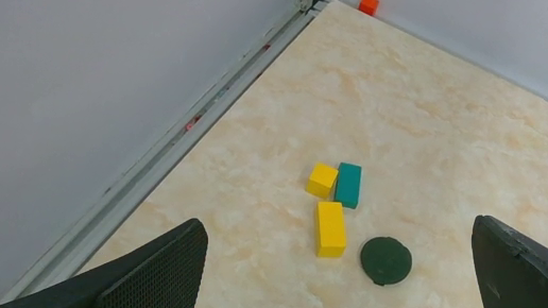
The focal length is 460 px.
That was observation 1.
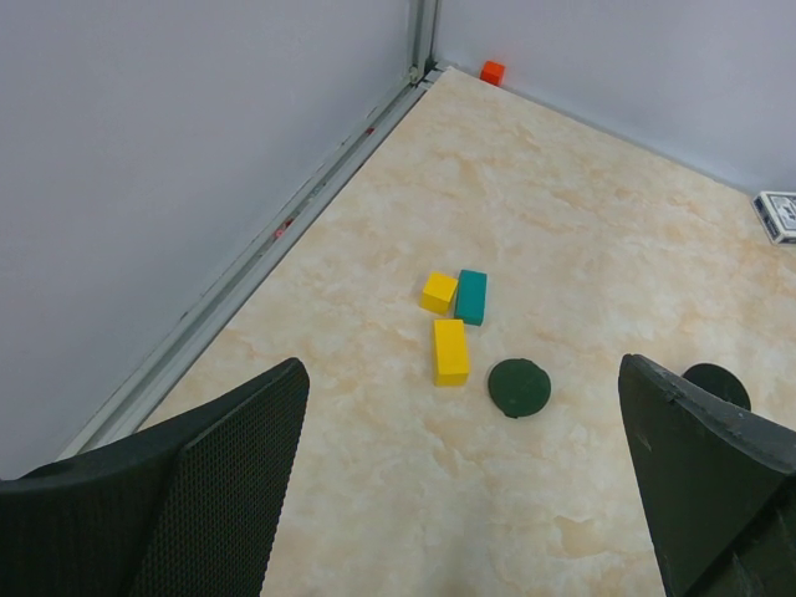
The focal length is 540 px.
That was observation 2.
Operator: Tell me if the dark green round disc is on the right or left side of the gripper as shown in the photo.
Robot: right
